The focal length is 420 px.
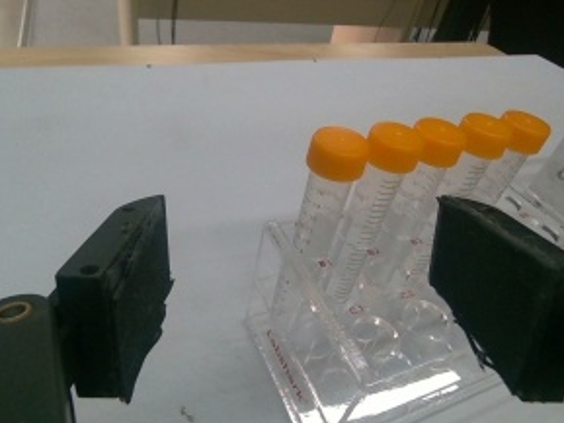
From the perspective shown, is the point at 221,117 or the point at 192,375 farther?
the point at 221,117

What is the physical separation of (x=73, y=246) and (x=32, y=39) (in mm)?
2263

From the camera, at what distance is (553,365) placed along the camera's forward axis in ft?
0.250

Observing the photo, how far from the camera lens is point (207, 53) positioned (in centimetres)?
52.9

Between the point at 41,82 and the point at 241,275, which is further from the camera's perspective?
the point at 41,82

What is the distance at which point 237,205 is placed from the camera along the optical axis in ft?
0.967

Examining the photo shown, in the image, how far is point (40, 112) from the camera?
13.32 inches

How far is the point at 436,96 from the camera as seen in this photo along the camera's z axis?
49.9 cm

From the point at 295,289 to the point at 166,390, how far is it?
0.078 m

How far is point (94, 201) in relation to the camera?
272 millimetres

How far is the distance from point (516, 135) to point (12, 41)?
239.2 cm

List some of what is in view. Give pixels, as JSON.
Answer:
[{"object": "orange-capped clear tubes", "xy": [332, 219]}, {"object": "clear acrylic tube rack", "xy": [350, 365]}]

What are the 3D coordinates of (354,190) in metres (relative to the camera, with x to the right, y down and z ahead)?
(0.028, -0.008, 0.170)

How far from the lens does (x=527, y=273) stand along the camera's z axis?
78 millimetres

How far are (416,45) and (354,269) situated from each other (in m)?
0.609

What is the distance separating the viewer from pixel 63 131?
0.323 metres

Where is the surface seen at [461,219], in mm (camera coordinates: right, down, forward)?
(40, 2, 98)

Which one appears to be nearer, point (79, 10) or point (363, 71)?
point (363, 71)
